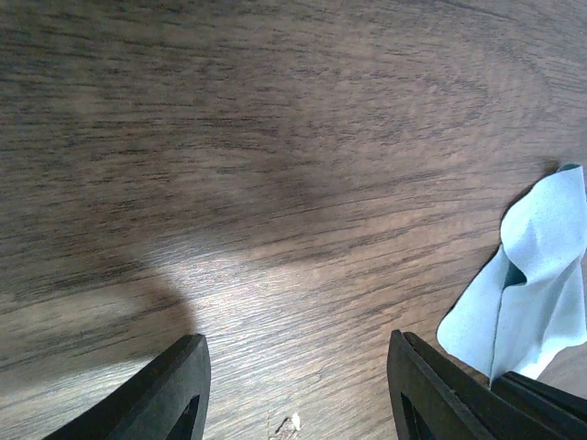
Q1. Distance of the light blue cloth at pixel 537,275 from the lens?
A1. 0.152 m

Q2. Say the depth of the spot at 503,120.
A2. 0.124 m

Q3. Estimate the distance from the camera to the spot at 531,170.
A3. 0.143 m

